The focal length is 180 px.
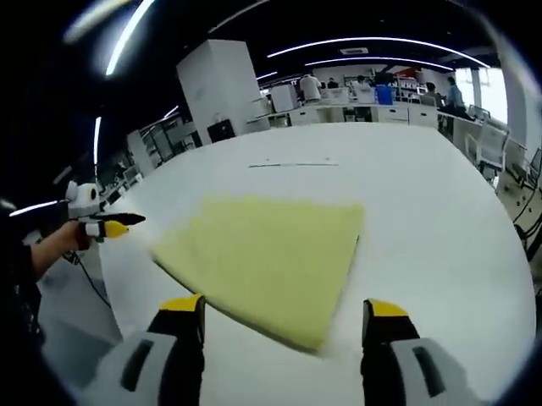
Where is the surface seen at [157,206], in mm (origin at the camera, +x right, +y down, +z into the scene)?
(-445, -31, 542)

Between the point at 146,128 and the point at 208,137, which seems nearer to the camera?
the point at 208,137

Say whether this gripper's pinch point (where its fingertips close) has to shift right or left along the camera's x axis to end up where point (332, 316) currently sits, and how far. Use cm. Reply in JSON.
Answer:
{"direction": "right", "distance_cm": 4.3}

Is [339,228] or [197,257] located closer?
[339,228]

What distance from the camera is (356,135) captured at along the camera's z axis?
586 millimetres

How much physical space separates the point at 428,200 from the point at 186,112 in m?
4.11

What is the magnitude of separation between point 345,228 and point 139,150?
6622 mm

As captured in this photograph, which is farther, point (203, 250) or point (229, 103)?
point (229, 103)

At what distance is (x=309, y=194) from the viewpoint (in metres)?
0.34

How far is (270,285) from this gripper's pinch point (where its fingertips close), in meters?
0.09

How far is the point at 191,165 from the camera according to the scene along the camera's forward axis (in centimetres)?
89.4

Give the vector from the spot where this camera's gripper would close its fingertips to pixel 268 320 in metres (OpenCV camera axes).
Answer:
(-0.023, 0.059, 0.041)

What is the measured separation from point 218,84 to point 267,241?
10.411ft

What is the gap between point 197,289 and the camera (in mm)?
223

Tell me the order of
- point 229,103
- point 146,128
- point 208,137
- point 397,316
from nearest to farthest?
point 397,316 < point 229,103 < point 208,137 < point 146,128

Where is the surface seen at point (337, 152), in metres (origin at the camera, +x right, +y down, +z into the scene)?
(0.172, -0.185, 0.484)

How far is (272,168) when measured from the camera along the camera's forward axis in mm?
498

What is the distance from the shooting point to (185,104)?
111.60 inches

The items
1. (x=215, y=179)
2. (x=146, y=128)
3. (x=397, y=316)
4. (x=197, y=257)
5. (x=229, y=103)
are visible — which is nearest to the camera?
(x=397, y=316)

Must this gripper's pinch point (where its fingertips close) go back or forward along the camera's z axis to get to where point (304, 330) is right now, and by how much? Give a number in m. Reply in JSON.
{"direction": "forward", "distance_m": 0.024}

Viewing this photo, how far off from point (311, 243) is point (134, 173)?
5.76 m

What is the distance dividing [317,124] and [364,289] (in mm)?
918

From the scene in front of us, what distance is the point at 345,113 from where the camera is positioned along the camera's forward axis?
3.81 metres

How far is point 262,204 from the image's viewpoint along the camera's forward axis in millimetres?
342

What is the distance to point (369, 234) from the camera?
8.88 inches

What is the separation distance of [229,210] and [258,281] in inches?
7.35

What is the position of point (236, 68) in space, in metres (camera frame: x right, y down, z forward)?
(-0.781, -2.709, 2.399)
